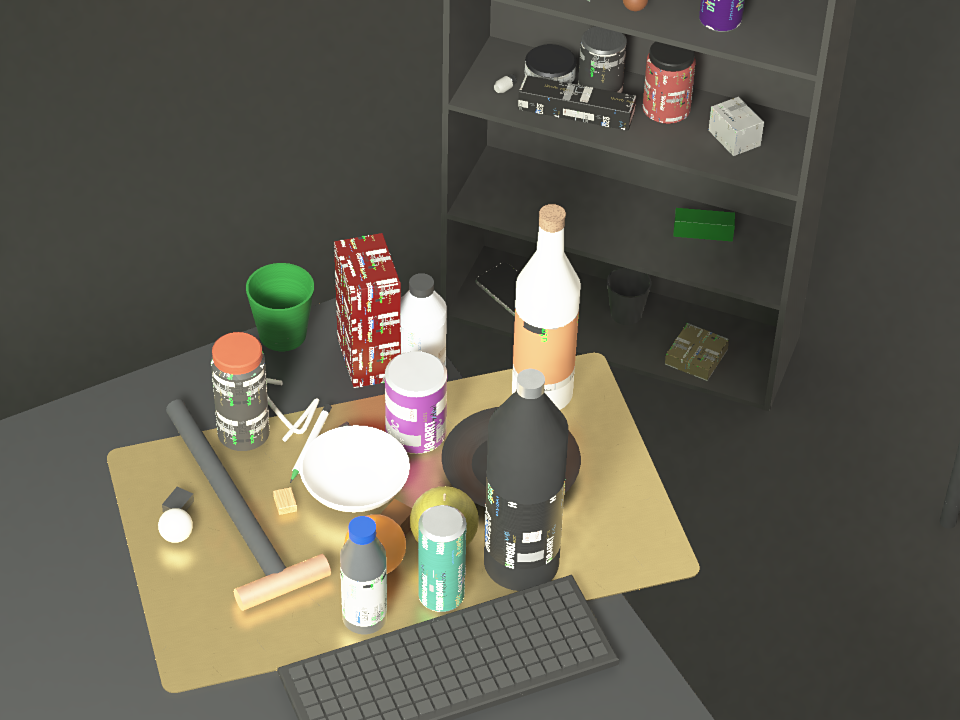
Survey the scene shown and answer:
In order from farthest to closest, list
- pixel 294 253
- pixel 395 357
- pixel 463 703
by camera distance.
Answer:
pixel 294 253, pixel 395 357, pixel 463 703

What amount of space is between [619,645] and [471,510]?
23.0 centimetres

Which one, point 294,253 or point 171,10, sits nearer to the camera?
point 294,253

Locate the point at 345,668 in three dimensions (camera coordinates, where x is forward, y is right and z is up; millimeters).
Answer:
(2606, -149, -342)

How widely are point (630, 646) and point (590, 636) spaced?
0.05 meters

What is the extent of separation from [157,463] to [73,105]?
6.284 ft

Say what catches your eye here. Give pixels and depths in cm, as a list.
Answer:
- hammer (245, 521): 273.7 cm
- bottle (525, 486): 257.2 cm

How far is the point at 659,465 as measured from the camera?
3.98m

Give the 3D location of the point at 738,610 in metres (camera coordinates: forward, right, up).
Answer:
(3.773, 0.415, -0.402)

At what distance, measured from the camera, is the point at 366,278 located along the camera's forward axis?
9.234ft

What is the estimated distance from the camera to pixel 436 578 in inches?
103.73

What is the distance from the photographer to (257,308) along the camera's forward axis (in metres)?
2.90

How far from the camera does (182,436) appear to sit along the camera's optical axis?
2840 mm

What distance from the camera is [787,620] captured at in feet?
12.34

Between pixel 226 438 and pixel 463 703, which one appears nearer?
pixel 463 703

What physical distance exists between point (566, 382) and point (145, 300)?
153.5 centimetres

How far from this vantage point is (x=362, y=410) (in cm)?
289.5

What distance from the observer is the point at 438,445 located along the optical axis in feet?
9.35
